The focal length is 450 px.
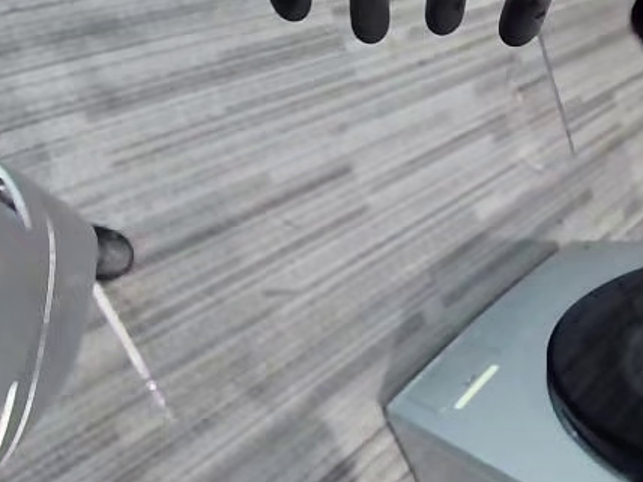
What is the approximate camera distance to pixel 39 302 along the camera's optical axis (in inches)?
10.06

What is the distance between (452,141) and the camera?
806 mm

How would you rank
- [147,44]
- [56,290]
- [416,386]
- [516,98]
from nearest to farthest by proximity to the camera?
[56,290], [147,44], [416,386], [516,98]

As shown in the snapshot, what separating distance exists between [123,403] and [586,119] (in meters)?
1.07

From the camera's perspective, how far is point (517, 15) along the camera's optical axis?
139 millimetres

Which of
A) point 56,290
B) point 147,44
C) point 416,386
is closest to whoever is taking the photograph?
point 56,290

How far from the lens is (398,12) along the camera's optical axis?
761 mm

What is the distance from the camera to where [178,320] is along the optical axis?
0.60 meters

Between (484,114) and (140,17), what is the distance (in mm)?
603

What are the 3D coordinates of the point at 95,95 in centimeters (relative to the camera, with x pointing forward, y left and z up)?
(56.6, 26.7, 17.5)

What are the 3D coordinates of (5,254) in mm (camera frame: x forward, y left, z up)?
(224, 141, -5)

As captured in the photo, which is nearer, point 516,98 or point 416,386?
point 416,386

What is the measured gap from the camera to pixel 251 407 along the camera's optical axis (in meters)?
0.63

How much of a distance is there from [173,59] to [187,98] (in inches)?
2.03

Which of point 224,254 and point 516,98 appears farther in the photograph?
point 516,98

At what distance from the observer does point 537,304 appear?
2.468ft

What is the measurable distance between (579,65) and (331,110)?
70.0 cm

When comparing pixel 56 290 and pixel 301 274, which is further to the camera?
pixel 301 274

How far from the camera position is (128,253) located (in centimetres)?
56.6

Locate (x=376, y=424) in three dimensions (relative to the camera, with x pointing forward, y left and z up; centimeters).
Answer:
(71.2, -8.7, -28.2)

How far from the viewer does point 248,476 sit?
627mm

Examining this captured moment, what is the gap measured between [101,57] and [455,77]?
0.58 m

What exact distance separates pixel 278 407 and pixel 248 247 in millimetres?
225
